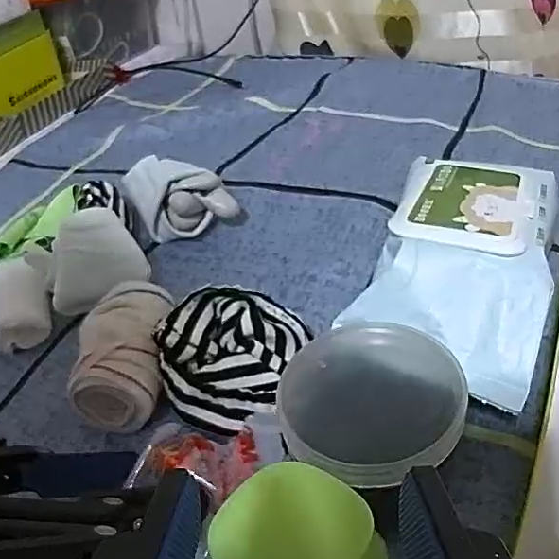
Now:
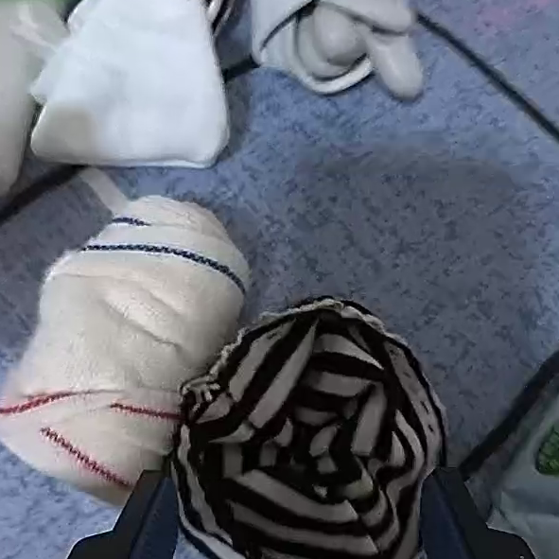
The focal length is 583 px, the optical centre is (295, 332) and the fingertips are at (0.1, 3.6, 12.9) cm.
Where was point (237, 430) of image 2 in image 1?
[186, 349]
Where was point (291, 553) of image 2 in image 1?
[225, 379]
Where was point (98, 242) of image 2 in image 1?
[95, 308]
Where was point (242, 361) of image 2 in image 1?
[178, 317]
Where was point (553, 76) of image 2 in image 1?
[323, 171]
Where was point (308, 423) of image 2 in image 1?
[219, 334]
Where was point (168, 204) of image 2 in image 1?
[125, 284]
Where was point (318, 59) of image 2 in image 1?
[181, 219]
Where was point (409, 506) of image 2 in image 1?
[287, 351]
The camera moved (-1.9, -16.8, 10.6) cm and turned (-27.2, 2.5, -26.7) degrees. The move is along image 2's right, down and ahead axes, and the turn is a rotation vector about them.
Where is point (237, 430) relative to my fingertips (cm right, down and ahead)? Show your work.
Same point in image 1: (186, 349)
Lens distortion: small
Corrected for the turn = (186, 349) rotated by (27.2, -2.5, 26.7) degrees = (219, -5)
Parallax in y = -5 - 430 = -435 px
Pixels from centre = -5 - 332 = -337 px
Depth = (focal length * move down - pixels from centre * move ahead) / parallax = (583 * (-16.8) - (-337) * 10.6) / (-435) = (-9794.4 - (-3572.2)) / (-435) = -6222.2 / (-435) = 14.3 cm
Right of the camera = (x - centre x) * depth / focal length = (237 - 295) * 14.3 / 583 = -1.4 cm
Down from the camera = (y - centre y) * depth / focal length = (430 - 332) * 14.3 / 583 = 2.4 cm
Offset = (right, down, depth) - fingertips = (-1.4, 2.4, 14.3) - (0.1, 3.6, 12.9) = (-1.5, -1.2, 1.4) cm
Between the fingers? no
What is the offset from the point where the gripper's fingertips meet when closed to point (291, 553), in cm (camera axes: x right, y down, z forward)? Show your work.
Same point in image 1: (225, 379)
Lens distortion: large, but it has little effect on this depth
Corrected for the turn = (225, 379) rotated by (27.2, -2.5, 26.7) degrees = (246, 51)
Parallax in y = 51 - 553 = -502 px
Pixels from centre = 51 - 332 = -281 px
Depth = (focal length * move down - pixels from centre * move ahead) / parallax = (583 * (-16.8) - (-281) * 10.6) / (-502) = (-9794.4 - (-2978.6)) / (-502) = -6815.8 / (-502) = 13.6 cm
Right of the camera: about -0.1 cm
Down from the camera: about 5.4 cm
Offset = (right, down, depth) - fingertips = (-0.1, 5.4, 13.6) - (0.1, 3.6, 12.9) = (-0.2, 1.8, 0.7) cm
Between the fingers? no
